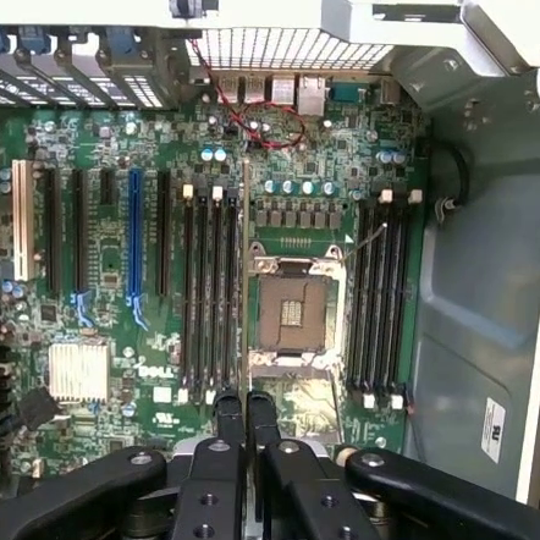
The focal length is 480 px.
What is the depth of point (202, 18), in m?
0.19
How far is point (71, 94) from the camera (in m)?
0.30
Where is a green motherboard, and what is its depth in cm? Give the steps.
Pixel: (180, 260)
Edges: (2, 293), (417, 264)
Size in the image = sqrt((417 - 2)**2 + (293 - 264)**2) = 416 px
Actual size ~ 30.6 cm
Depth = focal length * actual size / size in the image = 480 * 30.6 / 416 = 35.3 cm
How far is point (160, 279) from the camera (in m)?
0.35
